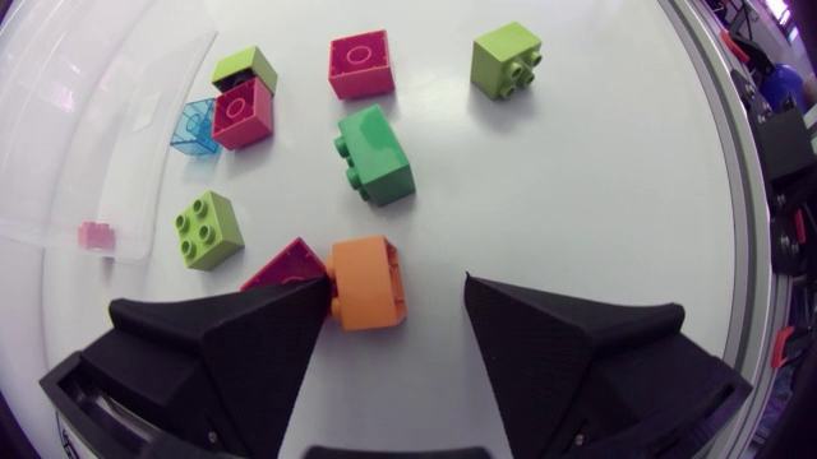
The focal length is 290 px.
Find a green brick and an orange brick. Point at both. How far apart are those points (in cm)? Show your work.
Green brick: at (375, 156), depth ≈ 10.8 cm
Orange brick: at (372, 283), depth ≈ 9.0 cm
Gap across the image ≈ 4.4 cm
Depth gap = 10.8 - 9.0 = 1.8 cm
Distance = sqrt(gap across the image^2 + depth gap^2) = sqrt(4.4^2 + 1.8^2) = 4.8 cm
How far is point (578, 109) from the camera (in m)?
0.13
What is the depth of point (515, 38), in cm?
11.6
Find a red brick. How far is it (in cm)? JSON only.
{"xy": [287, 265], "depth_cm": 11.5}
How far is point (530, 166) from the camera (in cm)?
13.0
